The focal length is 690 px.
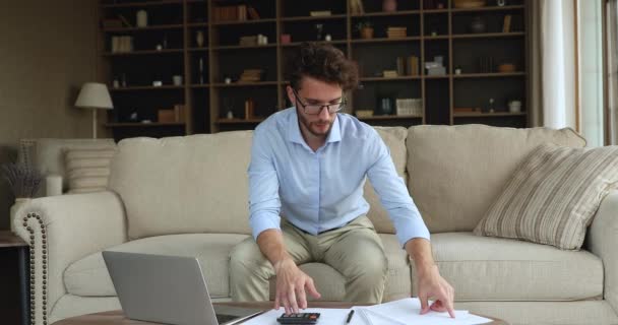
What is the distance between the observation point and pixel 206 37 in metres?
7.21

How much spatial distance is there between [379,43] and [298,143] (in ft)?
16.6

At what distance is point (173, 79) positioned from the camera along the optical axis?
285 inches

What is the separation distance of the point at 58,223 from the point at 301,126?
94cm

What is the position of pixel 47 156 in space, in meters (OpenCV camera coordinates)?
(-1.99, -0.04, 5.23)

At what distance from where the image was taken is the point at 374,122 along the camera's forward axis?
275 inches

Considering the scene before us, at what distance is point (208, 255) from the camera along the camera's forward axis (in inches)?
91.3

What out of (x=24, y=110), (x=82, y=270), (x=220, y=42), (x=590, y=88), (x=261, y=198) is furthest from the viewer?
(x=220, y=42)

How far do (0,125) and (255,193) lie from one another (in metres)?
4.53

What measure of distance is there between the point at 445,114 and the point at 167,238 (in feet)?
15.2

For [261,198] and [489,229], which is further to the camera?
[489,229]

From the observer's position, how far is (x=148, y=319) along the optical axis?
4.73 feet

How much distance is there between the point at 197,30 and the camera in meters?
7.22

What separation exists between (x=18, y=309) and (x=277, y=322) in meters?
1.67

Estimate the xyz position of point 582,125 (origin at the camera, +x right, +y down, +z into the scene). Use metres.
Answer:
(1.92, -0.26, 4.80)

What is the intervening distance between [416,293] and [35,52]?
517 centimetres

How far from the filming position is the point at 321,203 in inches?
86.8

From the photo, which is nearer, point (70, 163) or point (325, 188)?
point (325, 188)

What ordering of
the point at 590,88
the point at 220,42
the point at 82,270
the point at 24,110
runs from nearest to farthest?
1. the point at 82,270
2. the point at 590,88
3. the point at 24,110
4. the point at 220,42

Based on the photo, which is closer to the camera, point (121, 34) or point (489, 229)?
point (489, 229)

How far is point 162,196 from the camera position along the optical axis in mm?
2805

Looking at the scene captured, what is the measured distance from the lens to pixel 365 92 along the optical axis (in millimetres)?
7055

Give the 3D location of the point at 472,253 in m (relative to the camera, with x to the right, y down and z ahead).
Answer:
(0.54, 0.30, 2.27)
